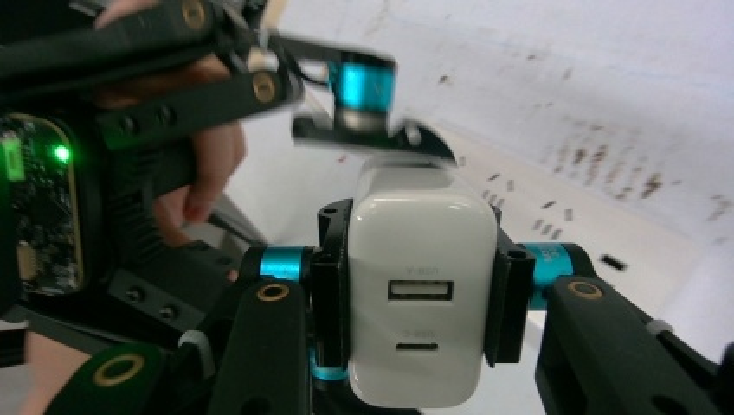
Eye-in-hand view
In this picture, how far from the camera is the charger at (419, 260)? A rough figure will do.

about 8 centimeters

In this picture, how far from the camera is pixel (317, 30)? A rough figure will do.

about 46 centimeters

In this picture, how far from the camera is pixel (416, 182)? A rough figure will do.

about 8 centimeters

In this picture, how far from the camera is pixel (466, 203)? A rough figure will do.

about 8 centimeters

